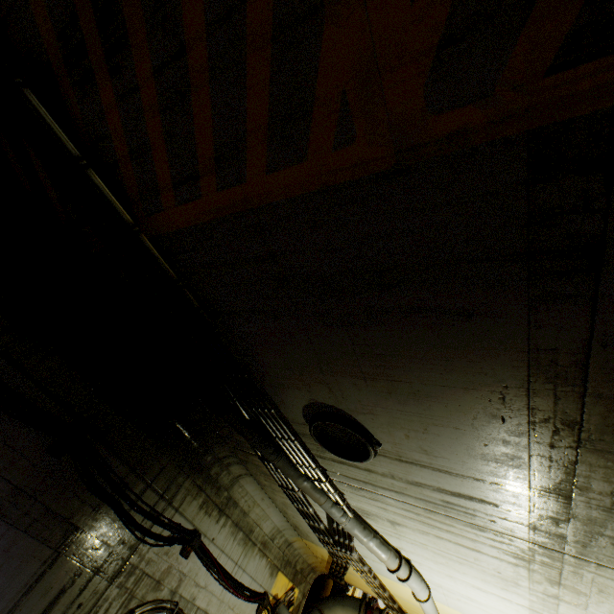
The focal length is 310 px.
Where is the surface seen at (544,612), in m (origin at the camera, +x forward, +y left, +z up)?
(4.00, -3.10, -3.99)

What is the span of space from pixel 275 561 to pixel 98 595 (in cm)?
427

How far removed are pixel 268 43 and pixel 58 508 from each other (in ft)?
17.6

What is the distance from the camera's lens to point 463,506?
3311 mm

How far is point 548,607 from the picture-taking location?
3.88 metres

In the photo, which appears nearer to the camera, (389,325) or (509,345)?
(509,345)

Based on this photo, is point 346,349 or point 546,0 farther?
point 346,349

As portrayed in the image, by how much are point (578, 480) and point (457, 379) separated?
1249 mm

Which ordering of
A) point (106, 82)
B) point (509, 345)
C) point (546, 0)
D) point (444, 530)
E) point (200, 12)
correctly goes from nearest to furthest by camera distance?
point (546, 0) < point (200, 12) < point (509, 345) < point (106, 82) < point (444, 530)

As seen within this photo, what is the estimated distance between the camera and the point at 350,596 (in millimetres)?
8133

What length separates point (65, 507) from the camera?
3926 millimetres

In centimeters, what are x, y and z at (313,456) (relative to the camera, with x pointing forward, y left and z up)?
(426, -9, -207)

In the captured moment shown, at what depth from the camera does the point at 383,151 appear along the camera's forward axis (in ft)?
5.21

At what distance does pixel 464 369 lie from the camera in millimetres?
2201

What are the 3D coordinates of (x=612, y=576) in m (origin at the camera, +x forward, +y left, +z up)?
(2.89, -2.88, -2.54)

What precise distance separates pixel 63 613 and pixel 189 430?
2.49 meters

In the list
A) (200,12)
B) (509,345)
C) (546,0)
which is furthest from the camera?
(509,345)

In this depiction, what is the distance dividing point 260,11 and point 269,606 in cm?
983

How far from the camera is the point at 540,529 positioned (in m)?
2.95

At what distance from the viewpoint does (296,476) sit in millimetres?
4367

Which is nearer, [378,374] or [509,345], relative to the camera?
[509,345]

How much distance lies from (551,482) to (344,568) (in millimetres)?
6378

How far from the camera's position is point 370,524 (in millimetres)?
4855
